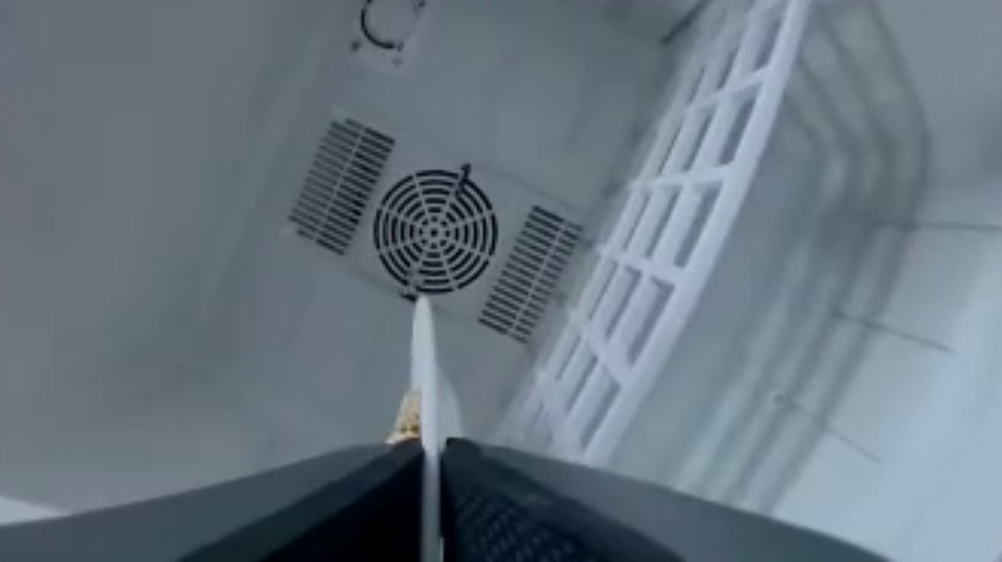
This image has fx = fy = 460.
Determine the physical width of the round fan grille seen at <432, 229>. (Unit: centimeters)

about 8 cm

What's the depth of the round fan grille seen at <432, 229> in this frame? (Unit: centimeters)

about 30 cm

